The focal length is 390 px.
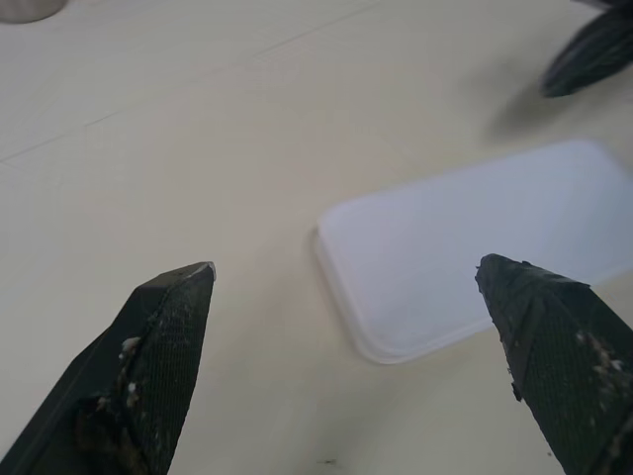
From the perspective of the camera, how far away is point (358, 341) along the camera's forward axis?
7.93 inches

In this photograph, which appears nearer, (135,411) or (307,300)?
(135,411)

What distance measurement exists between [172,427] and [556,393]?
7.0 cm

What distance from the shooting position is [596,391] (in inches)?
2.40

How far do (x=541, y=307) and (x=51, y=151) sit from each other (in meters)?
0.288

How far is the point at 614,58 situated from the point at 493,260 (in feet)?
0.593

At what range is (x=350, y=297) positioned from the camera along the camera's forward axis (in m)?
0.215

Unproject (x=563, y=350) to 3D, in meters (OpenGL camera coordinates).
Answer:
(0.044, -0.020, -0.069)

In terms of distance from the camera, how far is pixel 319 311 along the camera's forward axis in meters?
0.210

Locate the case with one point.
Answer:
(474, 247)

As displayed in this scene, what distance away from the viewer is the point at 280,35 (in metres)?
0.337

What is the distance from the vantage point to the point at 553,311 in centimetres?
7.1

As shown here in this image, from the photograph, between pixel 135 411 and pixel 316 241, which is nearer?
pixel 135 411

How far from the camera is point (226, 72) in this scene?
0.304 metres

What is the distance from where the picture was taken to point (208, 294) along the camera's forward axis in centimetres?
9.7

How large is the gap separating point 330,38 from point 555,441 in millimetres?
345

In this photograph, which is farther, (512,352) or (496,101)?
(496,101)

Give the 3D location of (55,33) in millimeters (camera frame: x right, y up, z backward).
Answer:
(-213, 170, -317)
